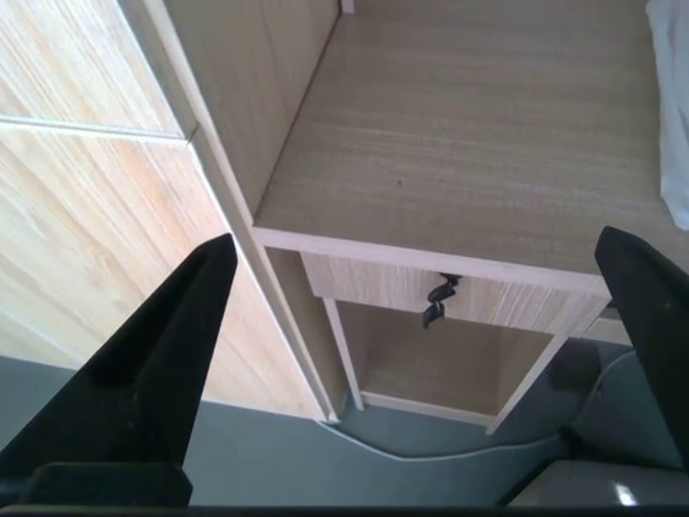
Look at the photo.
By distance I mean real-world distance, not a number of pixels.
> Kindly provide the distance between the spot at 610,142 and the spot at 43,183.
51.3 cm.
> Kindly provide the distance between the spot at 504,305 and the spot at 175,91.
35.1 cm.
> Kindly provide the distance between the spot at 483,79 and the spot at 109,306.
53.5 cm.
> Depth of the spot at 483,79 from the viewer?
50.1 cm.
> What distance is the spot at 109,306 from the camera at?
61.3 cm.
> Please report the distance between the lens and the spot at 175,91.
29.5 cm.
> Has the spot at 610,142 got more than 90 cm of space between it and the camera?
No.
